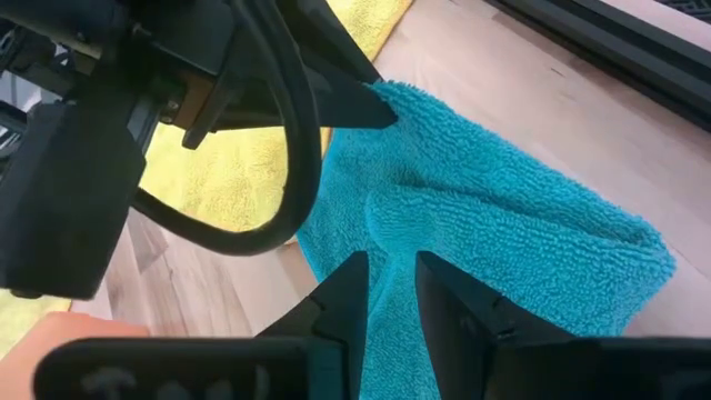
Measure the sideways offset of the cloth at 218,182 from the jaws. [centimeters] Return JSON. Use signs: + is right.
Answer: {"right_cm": -12.9}
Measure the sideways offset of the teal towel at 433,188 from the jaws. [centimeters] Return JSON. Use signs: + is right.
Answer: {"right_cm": 2.4}
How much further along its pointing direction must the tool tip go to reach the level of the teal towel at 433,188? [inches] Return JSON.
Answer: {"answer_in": 2.3}
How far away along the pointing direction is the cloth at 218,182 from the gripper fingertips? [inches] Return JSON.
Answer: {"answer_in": 7.7}
